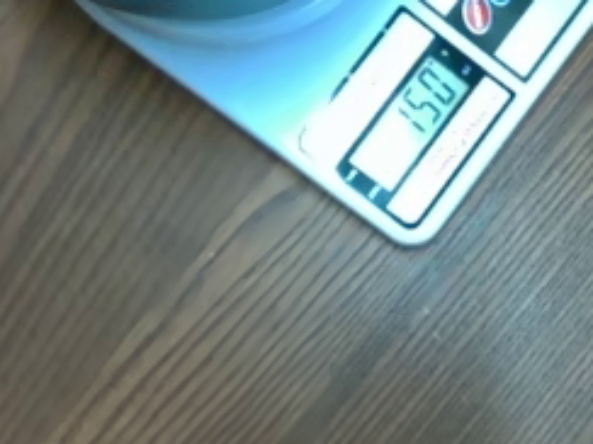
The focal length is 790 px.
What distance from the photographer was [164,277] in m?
0.330

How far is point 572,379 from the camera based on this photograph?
296 millimetres

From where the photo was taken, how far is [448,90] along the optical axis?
0.996 ft

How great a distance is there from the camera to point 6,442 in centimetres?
33.1

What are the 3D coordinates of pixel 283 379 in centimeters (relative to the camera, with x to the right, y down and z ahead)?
(-0.4, 6.2, 31.6)

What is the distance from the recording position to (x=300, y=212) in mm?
324

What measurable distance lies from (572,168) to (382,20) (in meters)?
0.094

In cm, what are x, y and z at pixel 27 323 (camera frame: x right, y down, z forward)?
(-10.1, 4.1, 33.7)

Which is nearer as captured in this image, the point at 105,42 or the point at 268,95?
the point at 268,95

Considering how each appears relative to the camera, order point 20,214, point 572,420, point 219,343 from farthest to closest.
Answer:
point 20,214
point 219,343
point 572,420

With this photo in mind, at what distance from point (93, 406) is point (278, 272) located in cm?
8.7

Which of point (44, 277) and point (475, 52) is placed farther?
point (44, 277)

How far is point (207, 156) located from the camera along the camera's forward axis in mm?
334

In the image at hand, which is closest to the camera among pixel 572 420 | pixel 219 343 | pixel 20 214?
pixel 572 420

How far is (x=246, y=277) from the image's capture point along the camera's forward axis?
324 mm

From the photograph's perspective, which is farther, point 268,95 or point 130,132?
point 130,132

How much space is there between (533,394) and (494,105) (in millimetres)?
115

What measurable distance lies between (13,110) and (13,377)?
10.5 centimetres

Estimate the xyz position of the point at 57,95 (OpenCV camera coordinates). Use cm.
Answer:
(-9.1, -4.9, 34.9)

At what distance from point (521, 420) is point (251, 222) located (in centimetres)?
13.3

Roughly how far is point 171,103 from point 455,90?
0.115 meters

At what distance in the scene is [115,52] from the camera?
1.139 feet

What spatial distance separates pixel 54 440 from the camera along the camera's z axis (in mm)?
328
